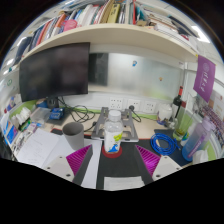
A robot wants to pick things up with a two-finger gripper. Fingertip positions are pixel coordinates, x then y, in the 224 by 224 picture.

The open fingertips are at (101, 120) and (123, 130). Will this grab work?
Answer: No

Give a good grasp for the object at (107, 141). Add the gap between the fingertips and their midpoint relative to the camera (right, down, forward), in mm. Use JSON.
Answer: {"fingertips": [[103, 123], [124, 120]], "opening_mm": 71, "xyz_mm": [7, 33, 283]}

